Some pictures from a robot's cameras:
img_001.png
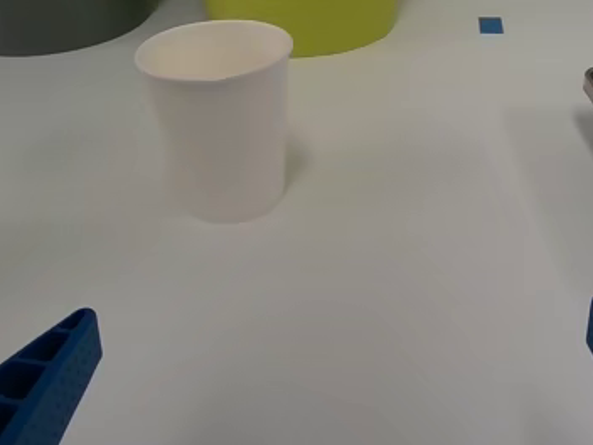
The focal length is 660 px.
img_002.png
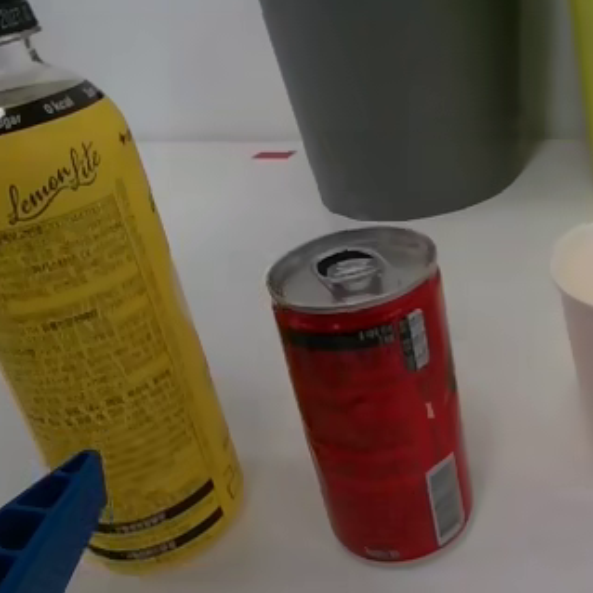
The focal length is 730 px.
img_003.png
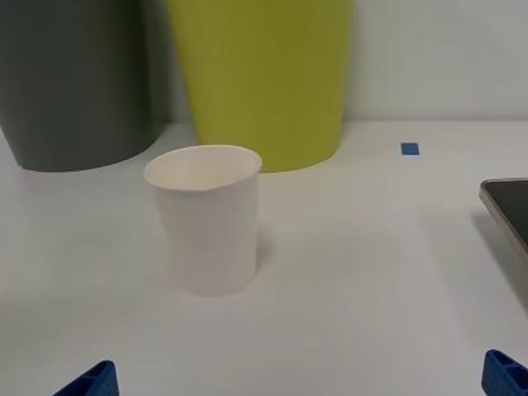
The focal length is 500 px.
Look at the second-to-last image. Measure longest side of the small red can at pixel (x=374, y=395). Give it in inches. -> 4.3 inches.
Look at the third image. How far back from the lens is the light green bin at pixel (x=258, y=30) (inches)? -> That's 16.9 inches.
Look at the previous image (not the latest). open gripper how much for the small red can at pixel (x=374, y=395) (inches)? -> Around 2.0 inches across.
